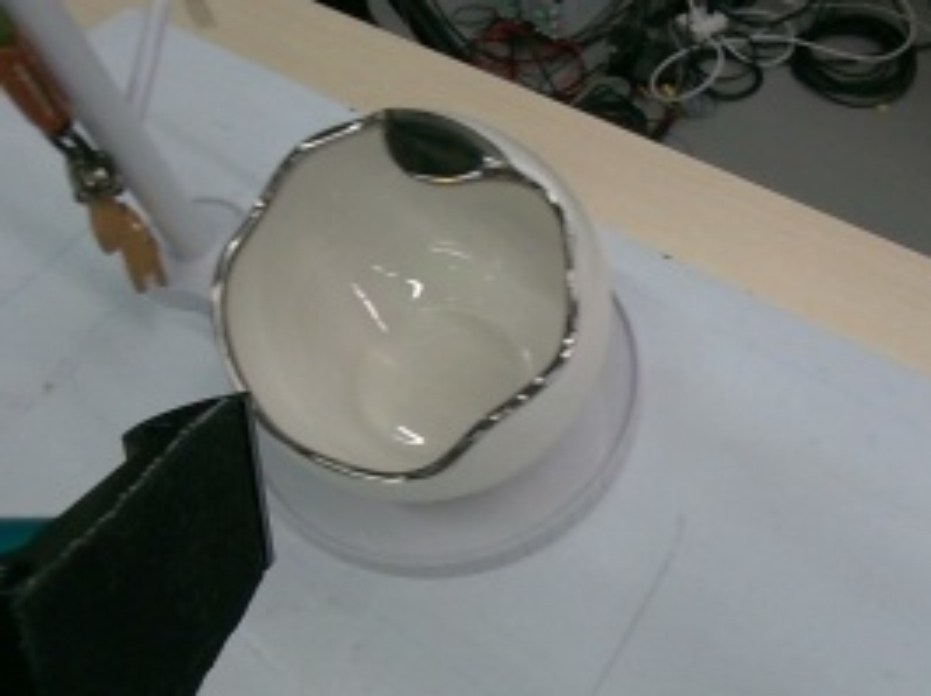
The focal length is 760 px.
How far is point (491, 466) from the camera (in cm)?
24.5
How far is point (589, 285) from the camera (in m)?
0.240
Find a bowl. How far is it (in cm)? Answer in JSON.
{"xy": [411, 285], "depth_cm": 31.6}
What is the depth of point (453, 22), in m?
1.441
